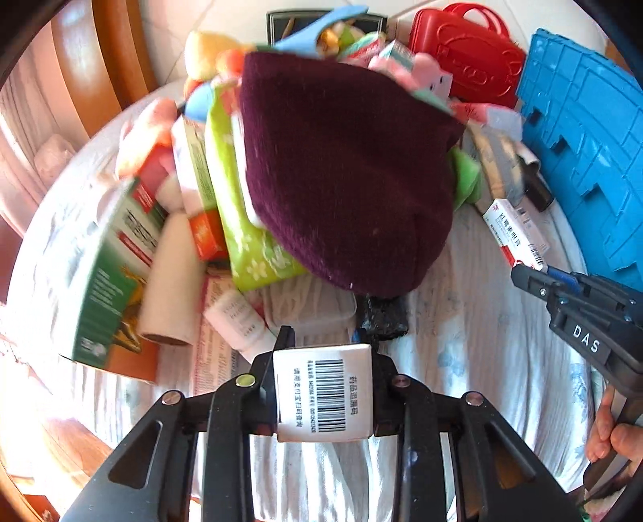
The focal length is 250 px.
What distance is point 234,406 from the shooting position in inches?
2.52

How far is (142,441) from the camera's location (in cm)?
4.4

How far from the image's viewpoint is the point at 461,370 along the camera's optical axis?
0.158m

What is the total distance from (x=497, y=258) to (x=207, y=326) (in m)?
0.274

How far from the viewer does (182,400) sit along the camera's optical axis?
0.065 meters

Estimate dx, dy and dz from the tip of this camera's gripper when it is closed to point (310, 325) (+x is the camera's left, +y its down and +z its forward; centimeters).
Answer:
(0.7, 0.3, 4.3)

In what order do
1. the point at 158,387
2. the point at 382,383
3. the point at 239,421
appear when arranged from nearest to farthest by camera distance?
the point at 239,421 → the point at 382,383 → the point at 158,387

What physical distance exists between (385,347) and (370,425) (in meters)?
0.104

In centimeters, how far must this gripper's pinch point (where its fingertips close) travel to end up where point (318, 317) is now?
4.5

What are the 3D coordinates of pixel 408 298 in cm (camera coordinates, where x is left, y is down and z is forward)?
(-6.9, 2.0, 18.4)

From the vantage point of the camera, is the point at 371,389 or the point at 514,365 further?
the point at 514,365

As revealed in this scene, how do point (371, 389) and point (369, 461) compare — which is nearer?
point (371, 389)

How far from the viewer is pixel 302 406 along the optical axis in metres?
0.069

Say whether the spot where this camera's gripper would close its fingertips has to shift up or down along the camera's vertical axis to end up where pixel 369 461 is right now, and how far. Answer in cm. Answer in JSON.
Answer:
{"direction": "down", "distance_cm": 9.2}

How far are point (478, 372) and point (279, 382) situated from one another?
167 mm

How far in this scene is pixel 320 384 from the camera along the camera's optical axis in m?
0.072

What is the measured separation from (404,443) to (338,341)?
0.118 m

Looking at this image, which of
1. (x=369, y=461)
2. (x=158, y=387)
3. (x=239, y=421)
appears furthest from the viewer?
(x=158, y=387)

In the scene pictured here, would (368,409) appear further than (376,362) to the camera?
No

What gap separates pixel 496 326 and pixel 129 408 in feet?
1.067

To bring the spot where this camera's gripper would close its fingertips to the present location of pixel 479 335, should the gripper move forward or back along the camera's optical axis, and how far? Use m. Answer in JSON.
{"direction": "forward", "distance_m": 0.040}

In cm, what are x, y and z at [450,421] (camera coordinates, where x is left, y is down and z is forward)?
(-4.2, 4.9, 6.2)

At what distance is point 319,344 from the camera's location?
168 millimetres

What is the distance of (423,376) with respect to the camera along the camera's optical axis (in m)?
0.156

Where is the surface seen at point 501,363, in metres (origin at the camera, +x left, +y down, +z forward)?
(-0.153, 0.078, 0.157)

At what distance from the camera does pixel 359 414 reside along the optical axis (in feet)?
0.222

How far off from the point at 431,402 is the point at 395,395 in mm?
13
